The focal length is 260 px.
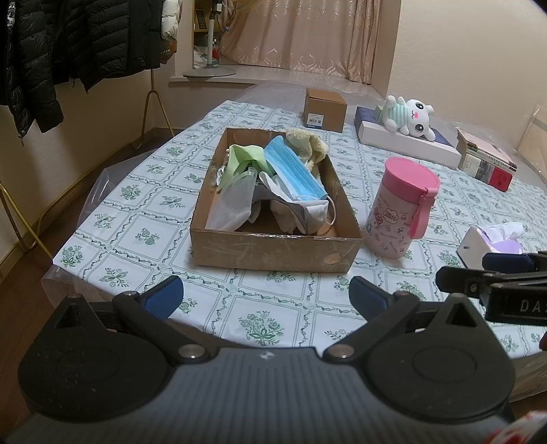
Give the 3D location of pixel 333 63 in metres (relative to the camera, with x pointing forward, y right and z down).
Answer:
(1.926, 0.588, -1.351)

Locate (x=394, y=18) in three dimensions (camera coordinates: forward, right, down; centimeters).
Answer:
(111.1, 81.5, -126.7)

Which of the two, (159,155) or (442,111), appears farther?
(442,111)

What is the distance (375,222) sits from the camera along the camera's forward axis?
363 mm

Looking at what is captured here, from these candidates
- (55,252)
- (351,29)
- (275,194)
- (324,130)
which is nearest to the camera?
(275,194)

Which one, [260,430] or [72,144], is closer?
[260,430]

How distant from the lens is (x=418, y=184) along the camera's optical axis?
0.961 ft

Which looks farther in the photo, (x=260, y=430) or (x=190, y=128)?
(x=190, y=128)

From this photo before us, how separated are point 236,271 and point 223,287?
0.030m

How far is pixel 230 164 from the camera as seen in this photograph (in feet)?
1.419

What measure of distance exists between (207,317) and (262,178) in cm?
22.3

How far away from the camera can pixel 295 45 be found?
74.08 inches

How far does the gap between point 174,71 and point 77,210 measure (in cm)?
116.0

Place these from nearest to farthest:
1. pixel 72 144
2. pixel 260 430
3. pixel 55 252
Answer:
pixel 260 430
pixel 55 252
pixel 72 144

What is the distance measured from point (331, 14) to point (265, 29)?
0.611 meters

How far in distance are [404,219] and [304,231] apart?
145 millimetres

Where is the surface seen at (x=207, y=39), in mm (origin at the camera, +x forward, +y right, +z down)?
(1487, -430, -1269)

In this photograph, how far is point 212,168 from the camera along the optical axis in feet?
1.374

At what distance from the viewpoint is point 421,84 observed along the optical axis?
1.230m

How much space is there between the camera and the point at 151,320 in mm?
73

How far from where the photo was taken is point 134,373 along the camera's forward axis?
0.149 ft

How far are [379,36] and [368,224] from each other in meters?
1.954

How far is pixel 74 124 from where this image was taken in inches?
40.46
